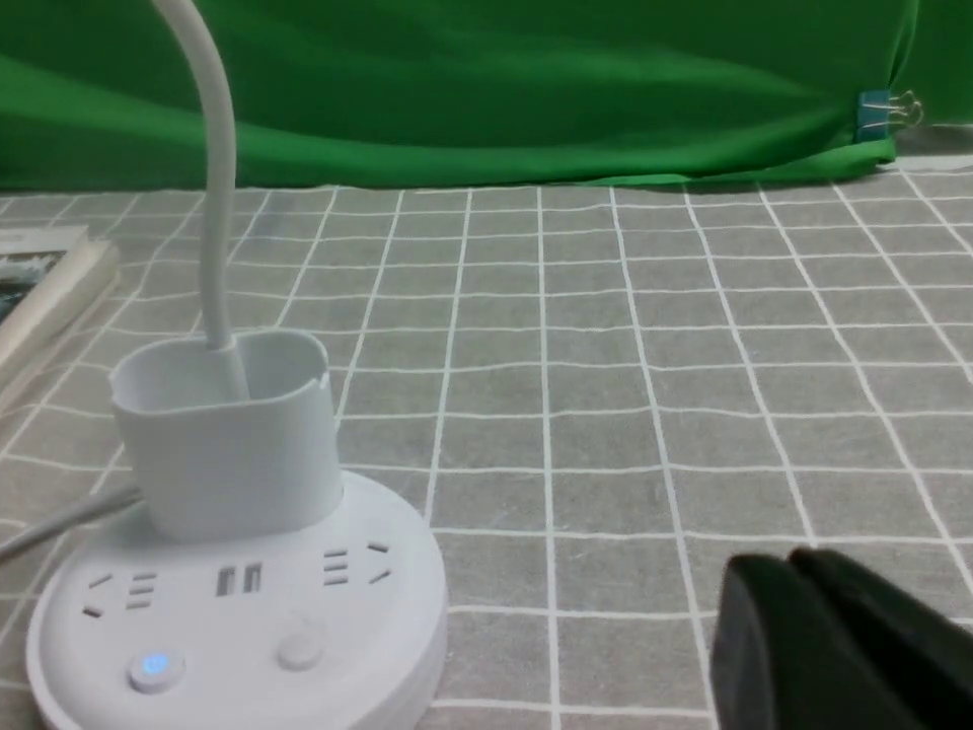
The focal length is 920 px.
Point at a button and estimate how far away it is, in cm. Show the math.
Pixel: (157, 667)
Endpoints: (128, 676), (184, 667)
Size in the image = √((184 − 128)² + (676 − 667)²) = 57 px
Real size ≈ 1.6 cm
Distance = focal length × real size ÷ size in the image = 920 × 1.6 ÷ 57 = 25.8 cm
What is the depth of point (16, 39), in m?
0.637
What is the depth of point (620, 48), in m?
0.581
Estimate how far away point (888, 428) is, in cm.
38.2
